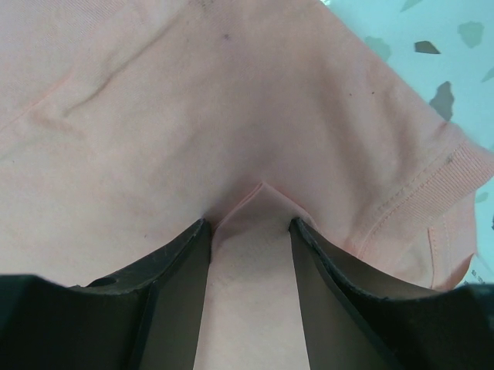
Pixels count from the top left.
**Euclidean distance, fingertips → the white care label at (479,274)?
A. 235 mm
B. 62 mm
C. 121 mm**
C.

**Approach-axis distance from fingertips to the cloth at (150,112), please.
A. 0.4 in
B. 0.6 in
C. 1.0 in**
C.

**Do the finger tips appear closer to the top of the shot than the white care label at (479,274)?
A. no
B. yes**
B.

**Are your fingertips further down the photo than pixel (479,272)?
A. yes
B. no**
B.

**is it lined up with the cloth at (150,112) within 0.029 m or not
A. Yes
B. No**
B.

